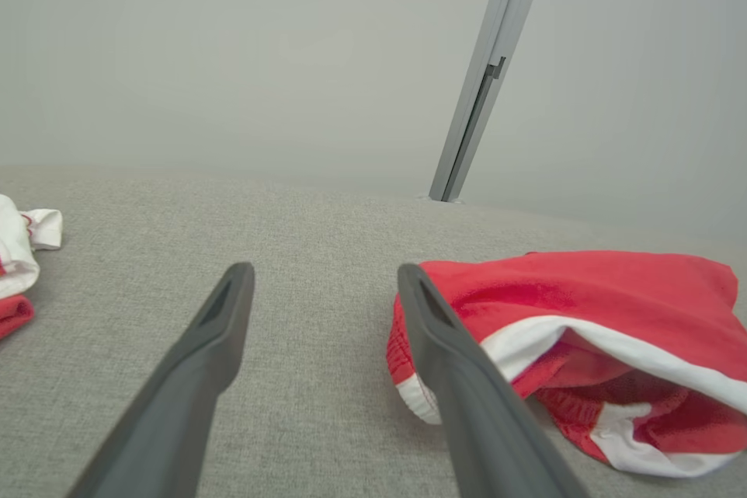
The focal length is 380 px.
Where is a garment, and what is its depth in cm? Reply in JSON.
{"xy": [564, 343], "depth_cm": 15.9}
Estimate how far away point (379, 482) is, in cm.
16.7
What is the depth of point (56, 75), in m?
0.62
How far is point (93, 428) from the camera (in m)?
0.17
